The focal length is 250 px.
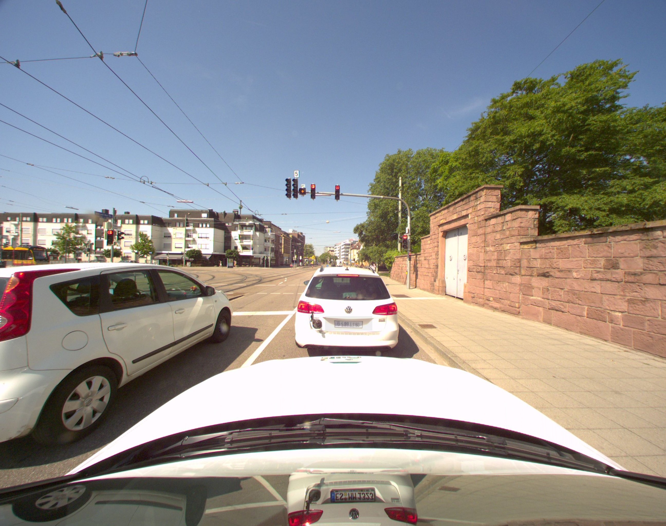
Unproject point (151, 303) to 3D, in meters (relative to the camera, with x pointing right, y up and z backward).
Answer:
(-2.31, -0.52, -3.10)

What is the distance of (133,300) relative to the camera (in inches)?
129

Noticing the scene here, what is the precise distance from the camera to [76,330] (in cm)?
220

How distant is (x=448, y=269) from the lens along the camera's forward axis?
11096 millimetres

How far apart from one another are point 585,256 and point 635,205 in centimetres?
908

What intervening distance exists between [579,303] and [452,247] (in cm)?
611

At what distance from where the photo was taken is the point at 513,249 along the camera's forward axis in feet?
21.7

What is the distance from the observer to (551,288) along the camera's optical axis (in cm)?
547

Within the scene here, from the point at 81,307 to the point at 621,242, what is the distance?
7332mm

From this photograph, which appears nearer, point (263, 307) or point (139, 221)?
point (263, 307)

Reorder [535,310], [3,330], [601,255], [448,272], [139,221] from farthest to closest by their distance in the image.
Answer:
[139,221], [448,272], [535,310], [601,255], [3,330]

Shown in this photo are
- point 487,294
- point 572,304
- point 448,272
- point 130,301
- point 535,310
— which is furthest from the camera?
point 448,272

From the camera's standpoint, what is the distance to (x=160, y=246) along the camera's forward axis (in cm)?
6519

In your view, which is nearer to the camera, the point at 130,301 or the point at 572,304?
the point at 130,301

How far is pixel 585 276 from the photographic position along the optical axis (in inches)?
186

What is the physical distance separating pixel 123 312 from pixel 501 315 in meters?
7.80

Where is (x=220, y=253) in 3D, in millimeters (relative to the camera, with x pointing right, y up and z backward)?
(-30883, 2071, -65615)

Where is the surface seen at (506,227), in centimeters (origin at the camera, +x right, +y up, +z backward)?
(467, 94, -688)

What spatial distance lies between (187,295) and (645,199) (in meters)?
15.2

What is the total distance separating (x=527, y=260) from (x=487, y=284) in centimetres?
173

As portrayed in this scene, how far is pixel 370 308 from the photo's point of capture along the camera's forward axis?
371 centimetres

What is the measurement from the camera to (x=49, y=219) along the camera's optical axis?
203 ft
